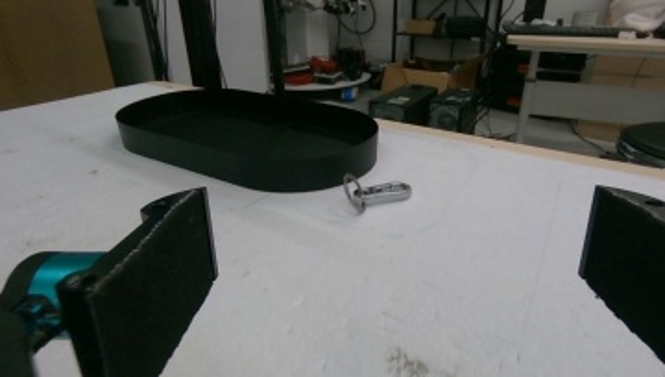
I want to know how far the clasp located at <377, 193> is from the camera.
About 30.8 centimeters
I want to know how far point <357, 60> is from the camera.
About 338.2 centimeters
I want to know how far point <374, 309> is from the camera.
About 20.7 centimeters
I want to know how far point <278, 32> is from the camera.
About 43.2 centimeters
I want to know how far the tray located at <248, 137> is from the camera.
About 44.0 centimeters
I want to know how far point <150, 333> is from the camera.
About 6.8 centimeters
